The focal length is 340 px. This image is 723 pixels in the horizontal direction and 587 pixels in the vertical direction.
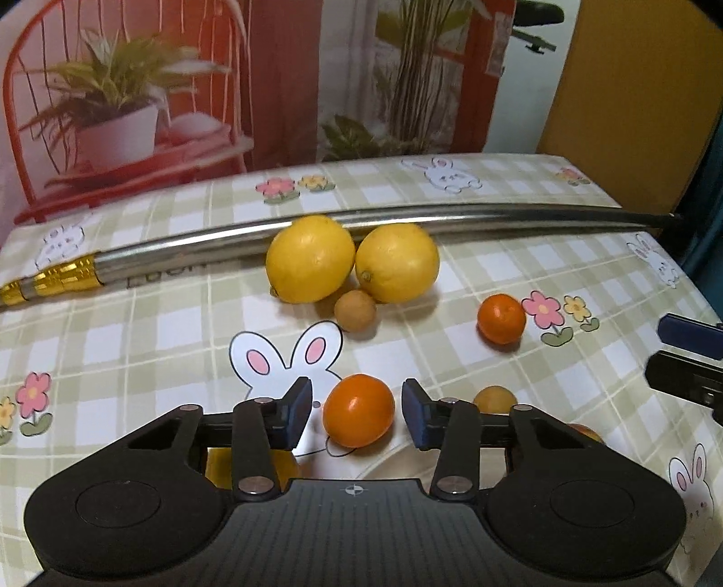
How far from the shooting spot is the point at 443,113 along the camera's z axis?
0.567 metres

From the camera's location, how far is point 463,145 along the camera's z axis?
2.096 ft

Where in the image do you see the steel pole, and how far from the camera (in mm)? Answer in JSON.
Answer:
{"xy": [496, 217], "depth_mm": 289}

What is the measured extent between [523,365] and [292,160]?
0.508m

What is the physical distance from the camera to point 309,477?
0.163 meters

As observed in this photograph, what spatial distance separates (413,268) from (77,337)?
0.256 metres

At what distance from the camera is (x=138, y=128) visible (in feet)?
1.264

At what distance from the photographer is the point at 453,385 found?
0.204 m

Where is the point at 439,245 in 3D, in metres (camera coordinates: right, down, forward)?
(0.074, -0.053, 0.289)

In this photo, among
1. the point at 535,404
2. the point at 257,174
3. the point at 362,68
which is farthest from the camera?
the point at 362,68

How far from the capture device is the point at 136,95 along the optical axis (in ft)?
1.131

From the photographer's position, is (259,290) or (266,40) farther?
(266,40)

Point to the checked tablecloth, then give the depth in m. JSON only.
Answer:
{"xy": [136, 325], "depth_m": 0.210}

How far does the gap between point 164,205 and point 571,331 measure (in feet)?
1.338

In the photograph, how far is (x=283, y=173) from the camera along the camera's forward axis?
0.357 m

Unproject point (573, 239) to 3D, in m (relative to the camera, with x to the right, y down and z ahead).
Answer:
(0.247, -0.076, 0.321)

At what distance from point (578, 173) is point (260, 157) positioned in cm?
55.4

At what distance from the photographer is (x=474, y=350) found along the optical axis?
22.2cm

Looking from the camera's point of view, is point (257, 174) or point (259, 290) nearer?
point (259, 290)
